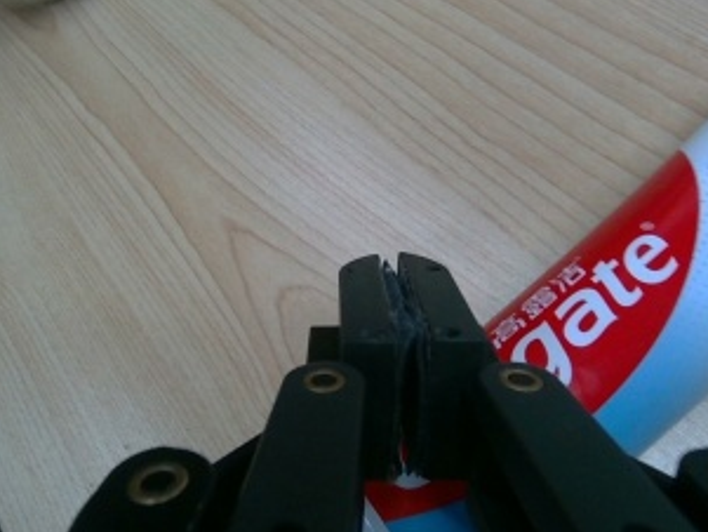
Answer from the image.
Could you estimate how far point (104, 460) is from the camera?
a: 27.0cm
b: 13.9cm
b
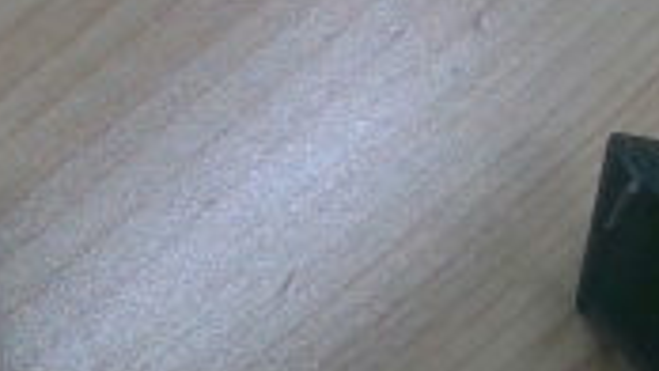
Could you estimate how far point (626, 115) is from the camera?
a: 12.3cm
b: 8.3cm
a
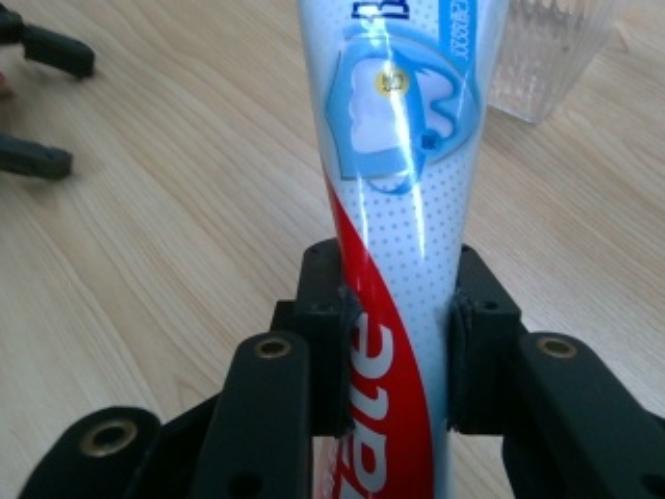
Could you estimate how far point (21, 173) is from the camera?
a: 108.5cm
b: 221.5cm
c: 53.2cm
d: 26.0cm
d
